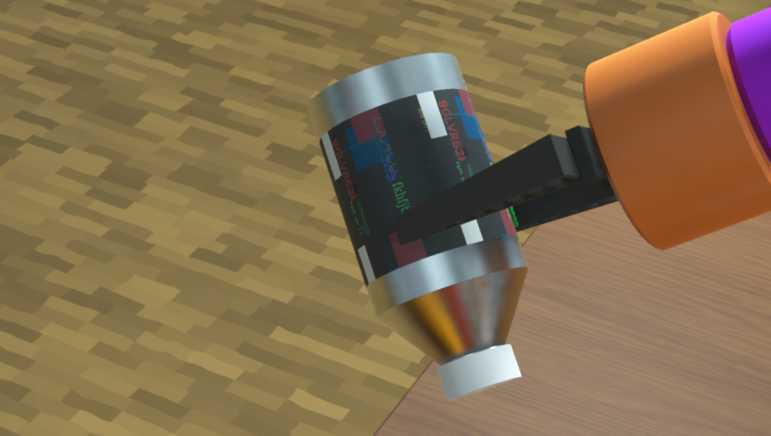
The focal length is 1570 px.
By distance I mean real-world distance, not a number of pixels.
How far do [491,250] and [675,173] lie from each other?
8.1cm

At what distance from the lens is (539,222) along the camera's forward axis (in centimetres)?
64.2

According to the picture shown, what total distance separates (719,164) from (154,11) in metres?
1.879

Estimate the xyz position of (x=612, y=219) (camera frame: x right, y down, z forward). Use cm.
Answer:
(12.2, 0.1, 84.5)

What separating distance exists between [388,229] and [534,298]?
0.716 ft

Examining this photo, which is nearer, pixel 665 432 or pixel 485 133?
pixel 665 432

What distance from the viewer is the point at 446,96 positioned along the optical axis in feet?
1.965

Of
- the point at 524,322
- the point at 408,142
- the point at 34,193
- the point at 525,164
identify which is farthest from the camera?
the point at 34,193

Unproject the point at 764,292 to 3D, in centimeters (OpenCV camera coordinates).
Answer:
(19.1, 3.8, 79.5)

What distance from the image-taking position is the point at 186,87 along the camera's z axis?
7.100 feet

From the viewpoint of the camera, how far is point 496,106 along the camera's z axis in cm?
213.0

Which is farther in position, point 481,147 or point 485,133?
point 485,133

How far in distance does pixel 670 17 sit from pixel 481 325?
1.814 metres

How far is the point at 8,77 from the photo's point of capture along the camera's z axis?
2.182 metres

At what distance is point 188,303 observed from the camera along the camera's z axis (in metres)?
1.790

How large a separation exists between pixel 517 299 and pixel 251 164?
1.432 m

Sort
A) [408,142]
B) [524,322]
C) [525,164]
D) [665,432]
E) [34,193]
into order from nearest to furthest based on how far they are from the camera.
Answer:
1. [525,164]
2. [408,142]
3. [665,432]
4. [524,322]
5. [34,193]

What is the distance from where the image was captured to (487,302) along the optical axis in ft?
1.927

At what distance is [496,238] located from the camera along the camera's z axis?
590 mm

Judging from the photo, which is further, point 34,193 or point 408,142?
point 34,193

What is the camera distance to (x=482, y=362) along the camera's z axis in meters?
0.591

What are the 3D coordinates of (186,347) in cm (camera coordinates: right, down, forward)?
(-21.8, 14.2, 173.0)

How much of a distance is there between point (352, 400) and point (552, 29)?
0.837m
